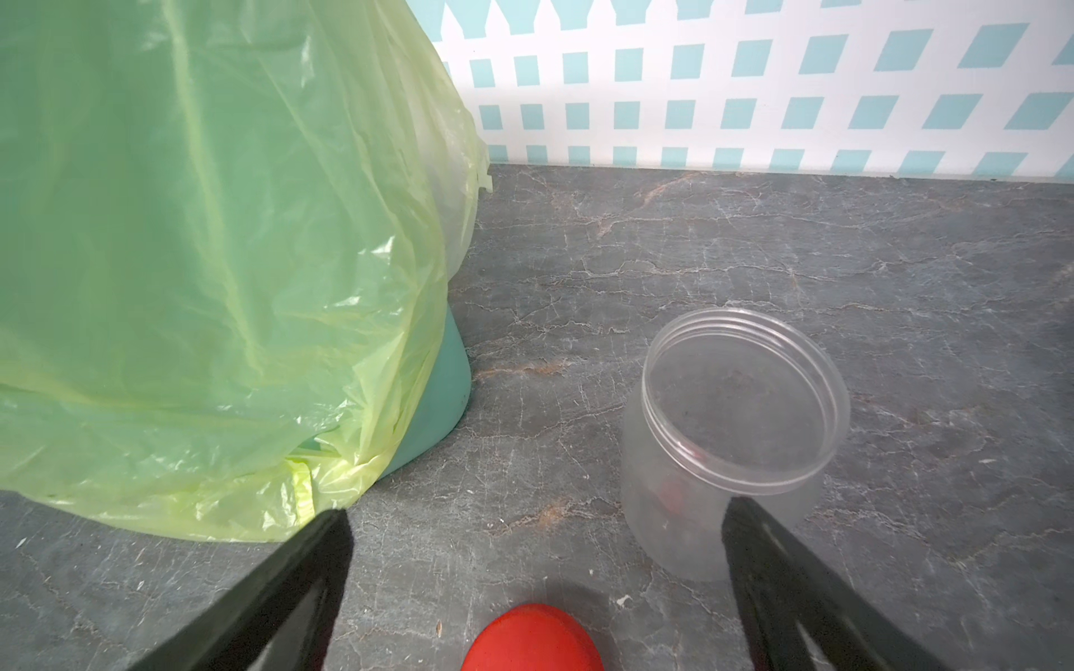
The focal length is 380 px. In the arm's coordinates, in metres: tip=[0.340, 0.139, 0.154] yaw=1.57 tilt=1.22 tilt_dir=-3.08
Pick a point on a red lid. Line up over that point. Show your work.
Red lid: pixel (534, 640)
Spot straight below the gripper: (569, 618)
Offset right in the image: about -0.015 m
Offset up in the image: about -0.009 m
Image right, in the arm's axes = (cos(yaw), sin(yaw)) = (cos(1.57), sin(1.57)) = (0.001, 1.000)
Image up, in the arm's axes = (-sin(yaw), cos(yaw)) = (-1.000, 0.001)
Move = offset right * image right + offset up * image up = -0.015 * (0.001, 1.000) + (-0.009) * (-1.000, 0.001) = (0.009, -0.015) m
New position = tip + move = (0.340, 0.139) + (0.009, -0.015) = (0.349, 0.124) m
Length of the move = sqrt(0.009^2 + (-0.015)^2) = 0.017 m
Lined up before the move (within 0.02 m)? 0.017 < 0.02, so yes
